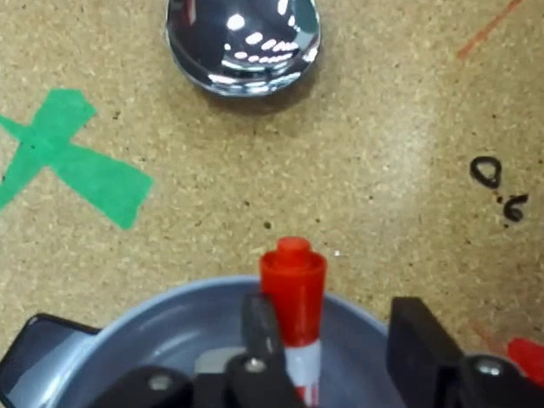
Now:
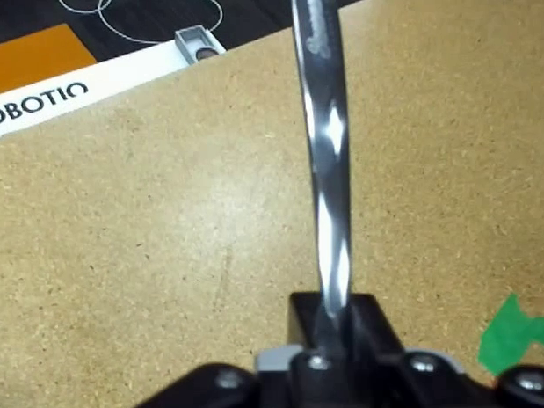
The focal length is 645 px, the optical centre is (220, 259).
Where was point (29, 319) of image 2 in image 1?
out of view
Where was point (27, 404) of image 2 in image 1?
out of view
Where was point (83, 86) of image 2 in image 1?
out of view
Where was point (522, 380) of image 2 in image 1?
on the gripper
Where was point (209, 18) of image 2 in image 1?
out of view
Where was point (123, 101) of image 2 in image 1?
out of view
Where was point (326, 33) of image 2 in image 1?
out of view
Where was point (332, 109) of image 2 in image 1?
moved
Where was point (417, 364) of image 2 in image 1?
on the gripper
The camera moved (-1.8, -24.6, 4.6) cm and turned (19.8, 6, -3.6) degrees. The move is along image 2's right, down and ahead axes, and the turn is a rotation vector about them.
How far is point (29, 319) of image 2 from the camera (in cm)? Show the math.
Match in image 1: out of view, so can't triangulate
Depth by eye ≈ 34.6 cm
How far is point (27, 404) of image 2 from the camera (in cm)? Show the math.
Match in image 1: out of view, so can't triangulate
Depth by eye ≈ 32.4 cm
